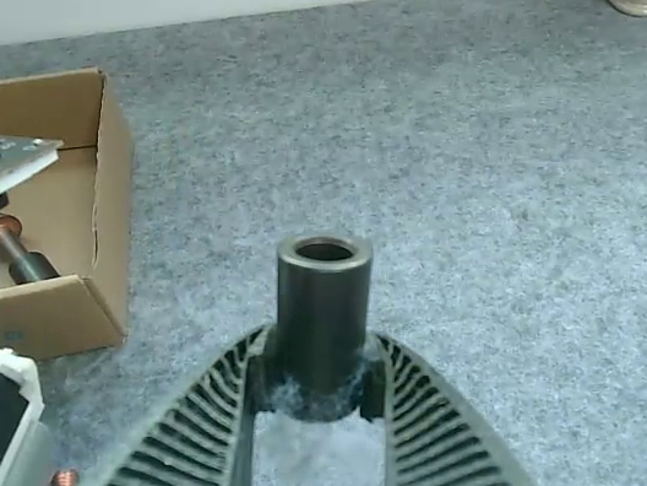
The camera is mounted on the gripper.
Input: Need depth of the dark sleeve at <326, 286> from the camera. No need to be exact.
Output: 10 cm
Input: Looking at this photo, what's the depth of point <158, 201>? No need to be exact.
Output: 32 cm
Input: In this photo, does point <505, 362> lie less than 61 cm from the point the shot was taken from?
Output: yes
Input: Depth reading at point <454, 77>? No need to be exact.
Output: 38 cm
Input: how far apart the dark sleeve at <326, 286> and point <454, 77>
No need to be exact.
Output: 32 cm
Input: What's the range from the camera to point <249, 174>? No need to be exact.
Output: 33 cm
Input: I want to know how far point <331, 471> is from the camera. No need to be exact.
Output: 22 cm
